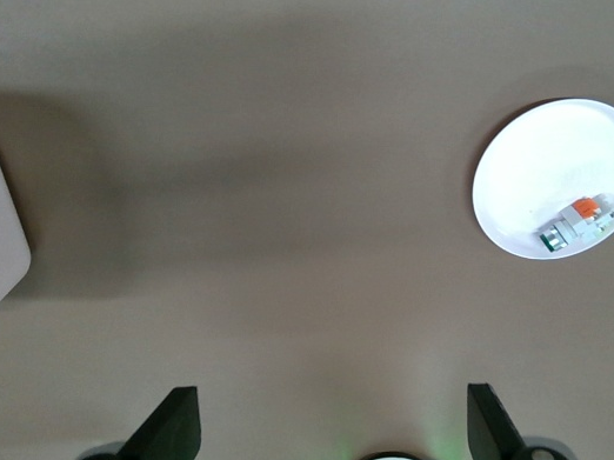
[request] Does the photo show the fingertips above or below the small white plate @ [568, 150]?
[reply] Below.
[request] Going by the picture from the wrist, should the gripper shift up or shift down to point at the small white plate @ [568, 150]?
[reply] Up.
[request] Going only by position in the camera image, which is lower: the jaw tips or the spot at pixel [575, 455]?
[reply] The spot at pixel [575, 455].
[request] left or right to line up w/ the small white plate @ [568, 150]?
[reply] Right.
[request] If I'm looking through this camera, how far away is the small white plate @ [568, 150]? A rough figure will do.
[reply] Approximately 0.48 metres.
